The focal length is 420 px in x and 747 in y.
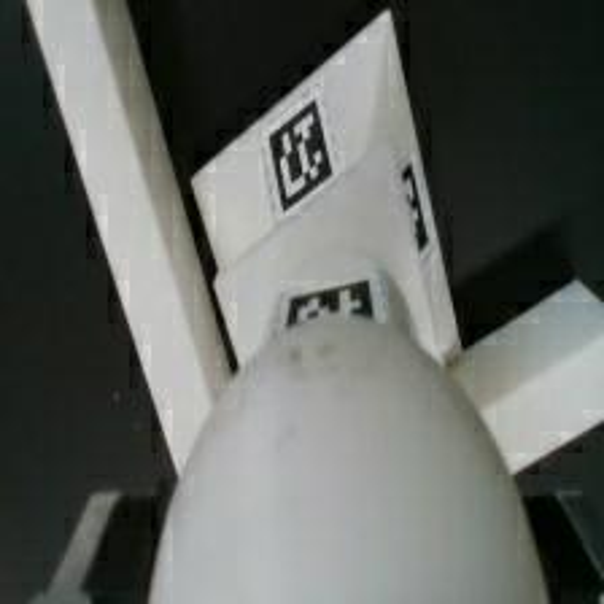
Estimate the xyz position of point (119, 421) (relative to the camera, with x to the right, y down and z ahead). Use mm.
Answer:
(-86, 32, 197)

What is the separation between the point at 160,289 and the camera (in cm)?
15.3

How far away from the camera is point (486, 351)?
18.2 centimetres

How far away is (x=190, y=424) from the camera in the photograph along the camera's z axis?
163 millimetres

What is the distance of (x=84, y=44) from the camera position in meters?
0.138

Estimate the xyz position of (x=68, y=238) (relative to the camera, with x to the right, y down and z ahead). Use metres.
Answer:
(-0.101, -0.014, 0.181)

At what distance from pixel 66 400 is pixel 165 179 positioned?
8.5 cm

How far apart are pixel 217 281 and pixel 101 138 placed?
56 mm

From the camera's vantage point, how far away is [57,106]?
172 mm

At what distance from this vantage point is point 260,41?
16.7 centimetres

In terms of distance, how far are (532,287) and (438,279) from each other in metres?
0.046

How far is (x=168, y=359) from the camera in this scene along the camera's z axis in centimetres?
15.9

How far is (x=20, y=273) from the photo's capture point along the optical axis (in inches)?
7.25

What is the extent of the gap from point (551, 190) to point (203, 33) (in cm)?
14.7

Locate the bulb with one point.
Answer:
[338, 465]
